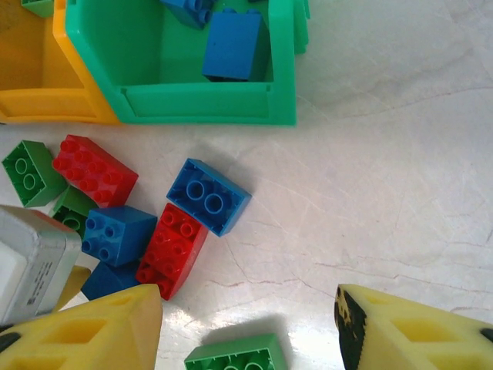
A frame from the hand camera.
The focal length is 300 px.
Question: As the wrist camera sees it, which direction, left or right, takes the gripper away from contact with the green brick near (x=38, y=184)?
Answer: Right.

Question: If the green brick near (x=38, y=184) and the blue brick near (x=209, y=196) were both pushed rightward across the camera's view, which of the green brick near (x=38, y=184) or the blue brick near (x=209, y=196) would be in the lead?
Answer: The blue brick.

